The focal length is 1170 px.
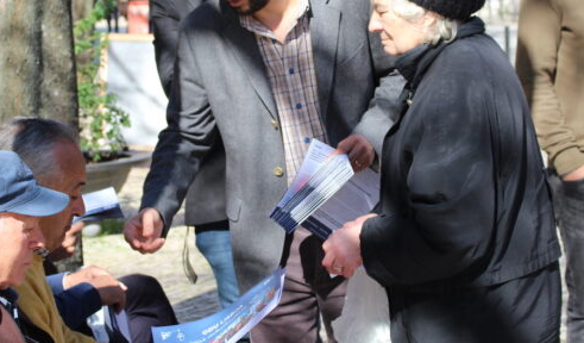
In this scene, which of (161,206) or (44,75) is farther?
(44,75)

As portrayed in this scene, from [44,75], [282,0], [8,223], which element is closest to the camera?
[8,223]

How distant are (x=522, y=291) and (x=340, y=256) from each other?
46cm

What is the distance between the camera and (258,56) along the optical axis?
12.3 ft

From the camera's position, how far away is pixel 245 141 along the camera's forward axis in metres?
3.77

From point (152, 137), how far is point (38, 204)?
32.5ft

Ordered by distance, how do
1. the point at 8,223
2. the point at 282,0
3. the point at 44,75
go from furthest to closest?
the point at 44,75
the point at 282,0
the point at 8,223

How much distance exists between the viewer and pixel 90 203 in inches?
149

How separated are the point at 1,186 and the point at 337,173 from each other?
1004mm

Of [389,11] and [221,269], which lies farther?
[221,269]

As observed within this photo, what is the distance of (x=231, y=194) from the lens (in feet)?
12.6

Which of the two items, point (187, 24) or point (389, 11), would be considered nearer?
point (389, 11)

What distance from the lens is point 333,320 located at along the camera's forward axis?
11.8ft

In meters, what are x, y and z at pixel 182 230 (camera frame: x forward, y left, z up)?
(9.21, 0.86, -0.46)

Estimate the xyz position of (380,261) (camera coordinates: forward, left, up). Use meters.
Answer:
(2.82, -0.21, -0.22)

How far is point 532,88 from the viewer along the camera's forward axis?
4340mm

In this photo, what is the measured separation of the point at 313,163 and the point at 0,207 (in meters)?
0.98

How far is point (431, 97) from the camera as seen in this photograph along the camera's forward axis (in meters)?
2.73

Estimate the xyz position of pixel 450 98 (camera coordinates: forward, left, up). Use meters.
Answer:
(2.70, -0.37, 0.17)

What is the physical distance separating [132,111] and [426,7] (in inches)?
388

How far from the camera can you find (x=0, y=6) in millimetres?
5595

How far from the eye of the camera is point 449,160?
266cm

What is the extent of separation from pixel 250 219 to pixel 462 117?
124cm
